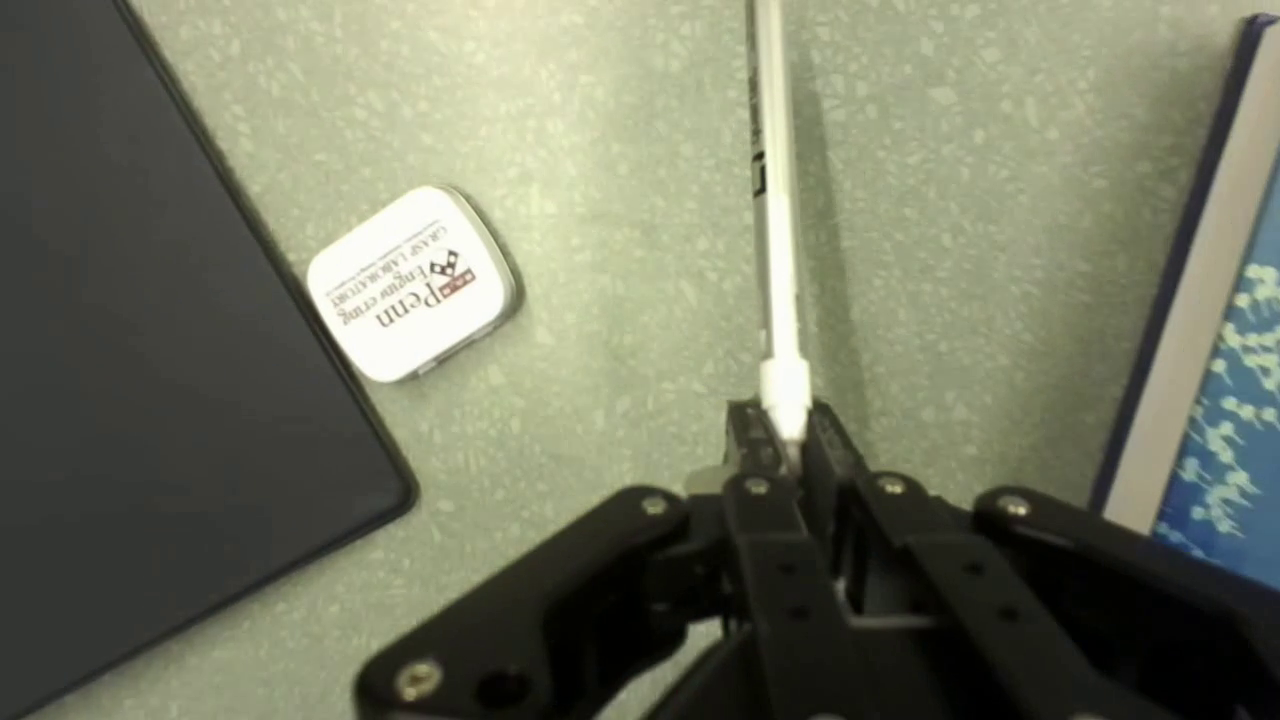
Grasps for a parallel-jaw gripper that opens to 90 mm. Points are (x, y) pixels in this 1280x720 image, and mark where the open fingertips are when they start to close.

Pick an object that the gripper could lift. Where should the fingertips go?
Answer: [[325, 346], [524, 221]]

